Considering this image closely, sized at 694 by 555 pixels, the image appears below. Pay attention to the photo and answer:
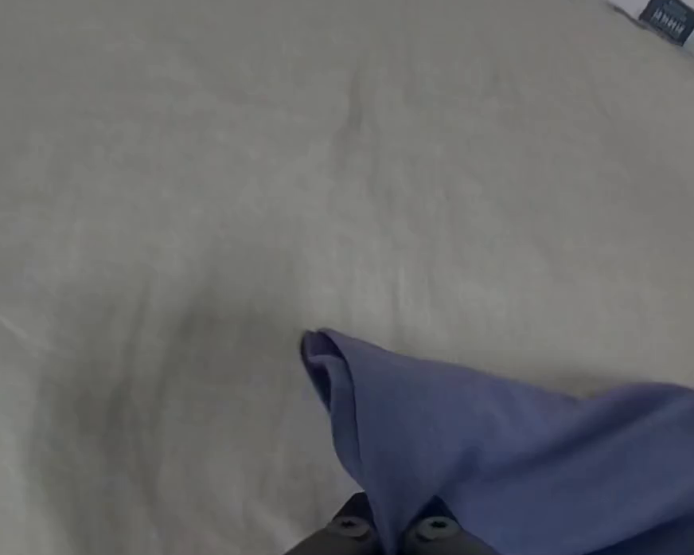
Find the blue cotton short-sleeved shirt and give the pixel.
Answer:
(606, 474)

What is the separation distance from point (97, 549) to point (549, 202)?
1.063 feet

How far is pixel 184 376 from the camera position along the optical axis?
17.4 cm

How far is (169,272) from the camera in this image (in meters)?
0.197

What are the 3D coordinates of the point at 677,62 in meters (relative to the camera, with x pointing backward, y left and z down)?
(-0.713, -0.682, -0.472)

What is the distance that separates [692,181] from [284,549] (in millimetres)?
523

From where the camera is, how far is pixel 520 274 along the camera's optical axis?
0.822 feet

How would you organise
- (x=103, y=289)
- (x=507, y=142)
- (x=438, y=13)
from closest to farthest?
(x=103, y=289), (x=507, y=142), (x=438, y=13)

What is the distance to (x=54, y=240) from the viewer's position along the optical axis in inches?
7.46

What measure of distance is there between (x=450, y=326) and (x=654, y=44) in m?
0.950

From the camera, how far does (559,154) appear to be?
1.090 feet

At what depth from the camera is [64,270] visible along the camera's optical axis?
0.183 m

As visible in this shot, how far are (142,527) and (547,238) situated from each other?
0.273m

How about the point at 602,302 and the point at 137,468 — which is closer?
the point at 137,468

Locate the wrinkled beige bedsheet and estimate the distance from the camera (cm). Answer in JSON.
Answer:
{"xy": [128, 227], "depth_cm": 20.4}

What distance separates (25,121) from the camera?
0.726 feet

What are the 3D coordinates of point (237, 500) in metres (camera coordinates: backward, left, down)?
(-0.153, 0.043, 0.083)

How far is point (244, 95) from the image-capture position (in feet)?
0.890
